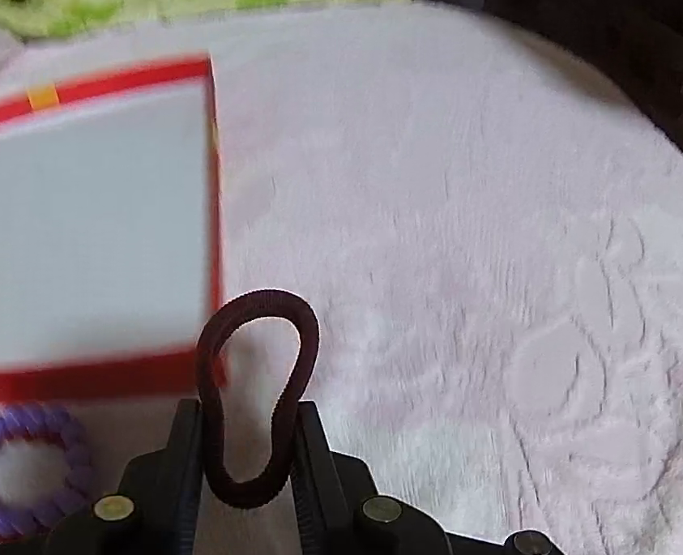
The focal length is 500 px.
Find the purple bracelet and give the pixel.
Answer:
[27,474]

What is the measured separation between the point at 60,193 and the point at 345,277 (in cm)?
17.6

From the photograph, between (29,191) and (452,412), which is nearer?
(452,412)

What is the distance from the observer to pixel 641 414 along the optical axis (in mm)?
181

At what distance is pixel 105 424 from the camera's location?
165mm

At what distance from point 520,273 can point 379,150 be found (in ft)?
0.394

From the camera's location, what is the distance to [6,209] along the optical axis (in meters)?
0.249

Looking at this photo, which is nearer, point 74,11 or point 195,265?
point 195,265

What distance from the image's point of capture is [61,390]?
0.529 feet

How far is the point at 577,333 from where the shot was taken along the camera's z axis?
210 millimetres

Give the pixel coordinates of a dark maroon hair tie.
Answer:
[297,354]

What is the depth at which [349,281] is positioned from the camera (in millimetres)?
230

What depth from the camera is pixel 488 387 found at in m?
0.191

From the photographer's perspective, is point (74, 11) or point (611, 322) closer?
point (611, 322)

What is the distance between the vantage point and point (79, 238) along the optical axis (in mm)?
231

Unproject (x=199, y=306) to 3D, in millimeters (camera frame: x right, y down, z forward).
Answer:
(-60, 12, 205)

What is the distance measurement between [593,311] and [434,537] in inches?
7.30

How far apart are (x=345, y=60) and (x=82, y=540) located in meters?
0.420

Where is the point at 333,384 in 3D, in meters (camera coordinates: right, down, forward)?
(-0.002, 0.041, 0.188)
